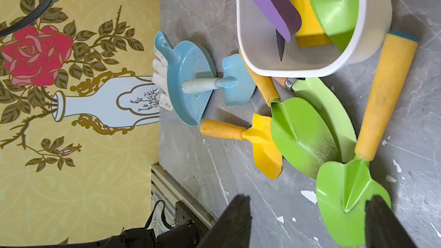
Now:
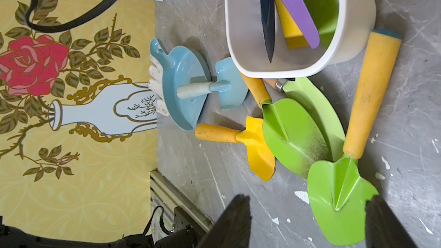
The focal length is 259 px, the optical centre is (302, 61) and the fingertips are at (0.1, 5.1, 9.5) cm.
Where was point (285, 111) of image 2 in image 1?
[294, 110]
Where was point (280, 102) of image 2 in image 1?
[290, 101]
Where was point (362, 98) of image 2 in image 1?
[376, 100]
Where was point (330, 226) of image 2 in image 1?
[338, 226]
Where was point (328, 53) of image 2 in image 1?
[345, 54]
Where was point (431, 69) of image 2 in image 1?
out of view
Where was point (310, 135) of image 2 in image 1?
[320, 135]
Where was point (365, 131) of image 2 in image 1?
[378, 133]
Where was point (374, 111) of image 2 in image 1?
[388, 114]
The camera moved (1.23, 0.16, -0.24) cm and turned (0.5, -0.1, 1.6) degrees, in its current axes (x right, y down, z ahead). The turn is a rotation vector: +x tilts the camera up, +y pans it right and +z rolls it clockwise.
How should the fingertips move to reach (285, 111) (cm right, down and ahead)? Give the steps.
Same point in image 1: (294, 110)
Lens distortion: small
With the camera's turn undone = (294, 110) rotated by (-0.5, 0.1, -1.6) degrees = (296, 113)
Shift in x = 296 − 285 = 11 px
Pixels from centre = 296 − 302 = -6 px
Depth = (focal length × move right − pixels from centre × move ahead) / shift = (259 × 1.23 − (-6) × (-0.24)) / 11 = (318.57 − 1.44) / 11 = 317.13 / 11 = 28.8 cm
Right of the camera ≈ -1.9 cm
Down from the camera ≈ 5.1 cm
Offset = (right, down, depth) − fingertips = (-1.9, 5.1, 28.8) − (0.1, 5.1, 9.5) = (-2.0, 0.0, 19.3) cm
Between the fingers? no
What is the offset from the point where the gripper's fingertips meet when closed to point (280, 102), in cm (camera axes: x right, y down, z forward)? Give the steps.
Same point in image 1: (290, 101)
Lens distortion: small, but non-square pixels can throw off triangulation
Depth ≈ 29.4 cm
Right of the camera ≈ -2.4 cm
Down from the camera ≈ 4.3 cm
Offset = (right, down, depth) − fingertips = (-2.4, 4.3, 29.4) − (0.1, 5.1, 9.5) = (-2.5, -0.8, 19.9) cm
Between the fingers? no
